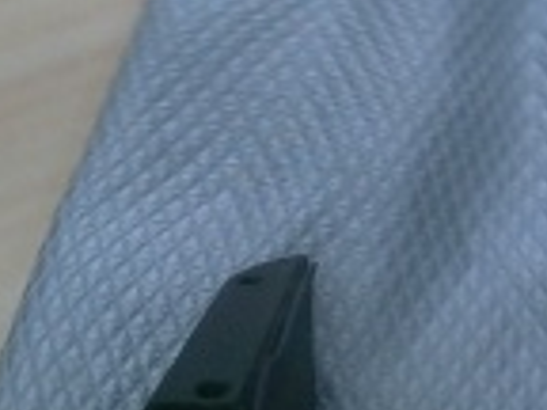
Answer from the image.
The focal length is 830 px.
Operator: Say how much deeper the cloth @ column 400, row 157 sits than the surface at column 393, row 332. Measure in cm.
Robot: About 2.2 cm.
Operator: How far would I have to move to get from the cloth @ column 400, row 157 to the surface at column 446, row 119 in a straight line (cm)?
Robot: Around 1.2 cm, point to point.
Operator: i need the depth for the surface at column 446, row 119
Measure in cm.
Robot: Approximately 12.6 cm.
